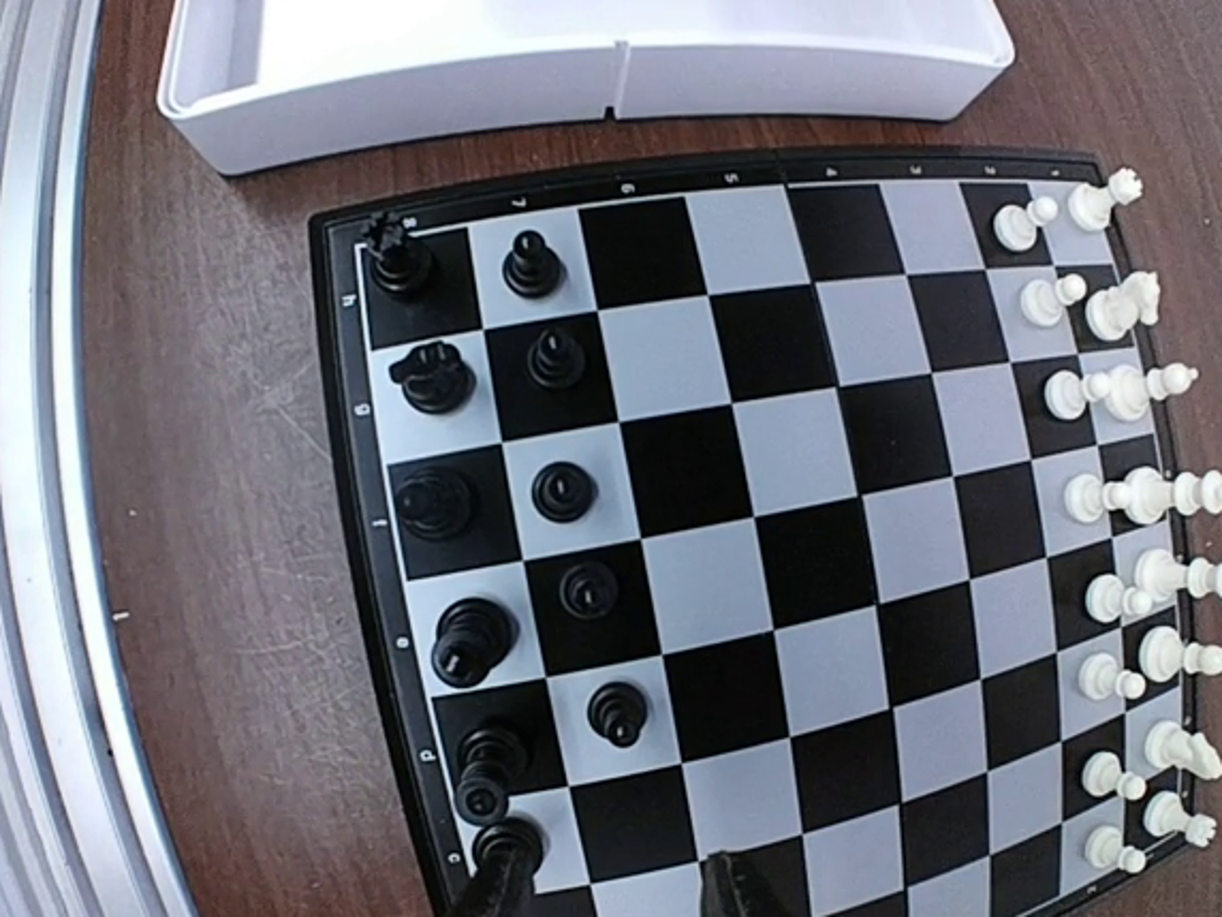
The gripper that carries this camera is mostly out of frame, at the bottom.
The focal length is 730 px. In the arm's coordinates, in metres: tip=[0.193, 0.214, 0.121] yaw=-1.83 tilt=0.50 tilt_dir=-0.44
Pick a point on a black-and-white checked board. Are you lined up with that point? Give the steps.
Black-and-white checked board: at (812, 430)
Spot straight below the gripper: (582, 734)
Gap right in the image ≈ 0.065 m
Gap up in the image ≈ 0.081 m
Image right, in the arm's axes = (cos(yaw), sin(yaw)) = (cos(-1.83), sin(-1.83)) = (-0.256, -0.967)
Image up, in the arm's axes = (-sin(yaw), cos(yaw)) = (0.967, -0.256)
Move = gap right * image right + gap up * image up = 0.065 * (-0.256, -0.967) + 0.081 * (0.967, -0.256) = (0.062, -0.084) m
Target = tip + move = (0.193, 0.214) + (0.062, -0.084) = (0.255, 0.130) m
Length of the move = sqrt(0.062^2 + (-0.084)^2) = 0.104 m
Lined up (within 0.02 m)? 0.104 >= 0.02, so no
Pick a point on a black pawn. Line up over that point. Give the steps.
Black pawn: at (533, 270)
Spot straight below the gripper: (582, 734)
Gap right in the image ≈ -0.012 m
Gap up in the image ≈ 0.122 m
Image right, in the arm's axes = (cos(yaw), sin(yaw)) = (cos(-1.83), sin(-1.83)) = (-0.256, -0.967)
Image up, in the arm's axes = (-sin(yaw), cos(yaw)) = (0.967, -0.256)
Move = gap right * image right + gap up * image up = -0.012 * (-0.256, -0.967) + 0.122 * (0.967, -0.256) = (0.121, -0.020) m
Target = tip + move = (0.193, 0.214) + (0.121, -0.020) = (0.314, 0.194) m
Length of the move = sqrt(0.121^2 + (-0.020)^2) = 0.123 m
Lined up to begin with (within 0.02 m)? 0.123 >= 0.02, so no
